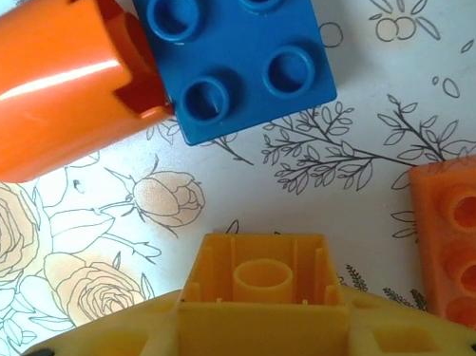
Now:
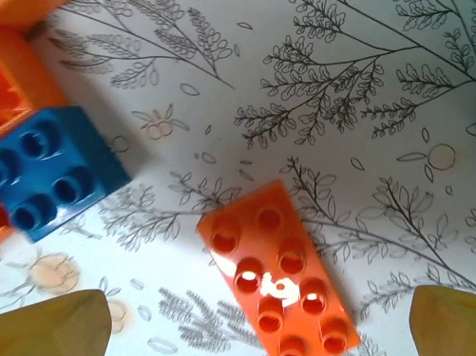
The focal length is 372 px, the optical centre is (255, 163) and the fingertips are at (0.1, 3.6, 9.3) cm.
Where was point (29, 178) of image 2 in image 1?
[223, 40]
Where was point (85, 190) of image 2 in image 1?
[314, 79]
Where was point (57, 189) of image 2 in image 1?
[272, 66]
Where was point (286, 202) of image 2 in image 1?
out of view
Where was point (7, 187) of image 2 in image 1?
[186, 45]
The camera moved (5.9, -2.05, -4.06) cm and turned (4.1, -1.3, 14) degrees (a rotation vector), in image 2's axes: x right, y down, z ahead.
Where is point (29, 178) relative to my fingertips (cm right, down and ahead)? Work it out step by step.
Same point in image 1: (223, 40)
Lens distortion: small
Corrected for the turn = (223, 40) rotated by (-4.1, 1.3, -14) degrees = (207, 79)
Shift in x = 207 - 29 = 178 px
Pixels from centre = 207 - 255 = -48 px
Depth = (focal length × move right - pixels from centre × move ahead) / shift = (372 × 5.9 - (-48) × (-4.06)) / 178 = (2194.8 - 194.88) / 178 = 1999.92 / 178 = 11.2 cm
Right of the camera = (x - centre x) × depth / focal length = (29 - 255) × 11.2 / 372 = -6.8 cm
Down from the camera = (y - centre y) × depth / focal length = (178 - 163) × 11.2 / 372 = 0.5 cm
From the fingertips = (right, down, depth) - fingertips = (-6.8, 0.5, 11.2) - (0.1, 3.6, 9.3) = (-6.9, -3.1, 1.9) cm
Between the fingers? no
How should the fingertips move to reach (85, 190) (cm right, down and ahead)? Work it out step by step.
Same point in image 1: (314, 79)
Lens distortion: small
Corrected for the turn = (314, 79) rotated by (-4.1, 1.3, -14) degrees = (303, 94)
Shift in x = 303 - 85 = 218 px
Pixels from centre = 303 - 255 = 48 px
Depth = (focal length × move right - pixels from centre × move ahead) / shift = (372 × 5.9 - 48 × (-4.06)) / 218 = (2194.8 - (-194.88)) / 218 = 2389.68 / 218 = 11.0 cm
Right of the camera = (x - centre x) × depth / focal length = (85 - 255) × 11.0 / 372 = -5.0 cm
Down from the camera = (y - centre y) × depth / focal length = (190 - 163) × 11.0 / 372 = 0.8 cm
From the fingertips = (right, down, depth) - fingertips = (-5.0, 0.8, 11.0) - (0.1, 3.6, 9.3) = (-5.1, -2.8, 1.7) cm
Between the fingers? no
